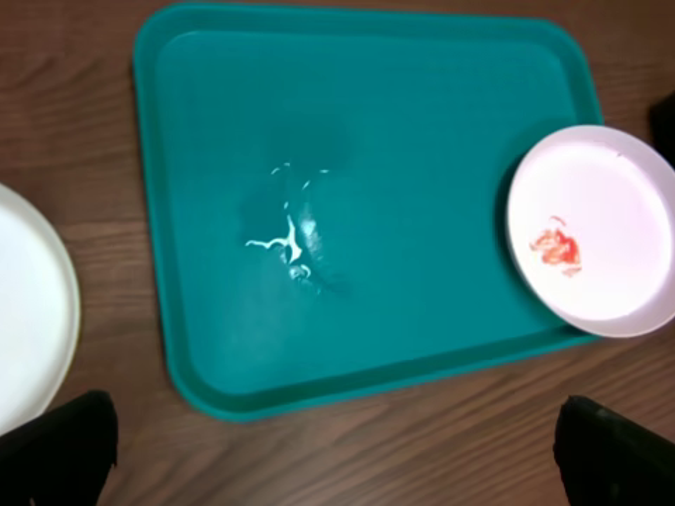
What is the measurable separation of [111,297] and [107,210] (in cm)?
6.0

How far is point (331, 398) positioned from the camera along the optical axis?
310 millimetres

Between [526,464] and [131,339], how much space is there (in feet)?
1.026

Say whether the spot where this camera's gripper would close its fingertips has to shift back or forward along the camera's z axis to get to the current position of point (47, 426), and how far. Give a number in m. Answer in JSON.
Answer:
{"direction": "back", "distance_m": 0.021}

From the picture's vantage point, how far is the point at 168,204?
31.6cm

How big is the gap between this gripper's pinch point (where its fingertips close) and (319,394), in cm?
22.6

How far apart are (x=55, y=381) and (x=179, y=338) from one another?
0.237ft

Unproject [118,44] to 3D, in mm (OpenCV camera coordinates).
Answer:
(-161, -153, 333)

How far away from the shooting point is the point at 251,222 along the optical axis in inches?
13.11

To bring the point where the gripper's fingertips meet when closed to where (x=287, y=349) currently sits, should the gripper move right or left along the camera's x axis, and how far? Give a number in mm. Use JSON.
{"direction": "left", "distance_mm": 34}

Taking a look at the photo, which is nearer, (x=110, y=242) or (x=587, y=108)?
(x=110, y=242)

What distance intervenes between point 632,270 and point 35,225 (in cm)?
47.1

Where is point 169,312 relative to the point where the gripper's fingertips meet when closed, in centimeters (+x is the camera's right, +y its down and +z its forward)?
(-10.7, 0.4, 19.8)

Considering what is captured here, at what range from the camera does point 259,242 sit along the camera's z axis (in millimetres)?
332

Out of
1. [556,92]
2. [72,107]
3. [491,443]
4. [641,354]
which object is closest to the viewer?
[72,107]

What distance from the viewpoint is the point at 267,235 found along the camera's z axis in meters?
0.335

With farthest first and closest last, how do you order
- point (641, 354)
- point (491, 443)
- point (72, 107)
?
point (641, 354), point (491, 443), point (72, 107)

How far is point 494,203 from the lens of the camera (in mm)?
397

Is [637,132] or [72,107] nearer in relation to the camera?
[72,107]

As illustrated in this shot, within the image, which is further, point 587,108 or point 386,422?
point 587,108

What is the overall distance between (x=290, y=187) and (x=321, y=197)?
2.5 centimetres

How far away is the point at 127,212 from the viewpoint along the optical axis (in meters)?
0.312

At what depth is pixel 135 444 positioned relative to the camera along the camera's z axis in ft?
0.937

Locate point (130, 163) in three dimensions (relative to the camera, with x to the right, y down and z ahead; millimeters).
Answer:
(-145, -63, 319)

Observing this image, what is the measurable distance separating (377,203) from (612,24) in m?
0.359

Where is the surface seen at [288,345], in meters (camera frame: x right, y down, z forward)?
(-0.034, 0.065, 0.323)

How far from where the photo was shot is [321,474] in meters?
0.314
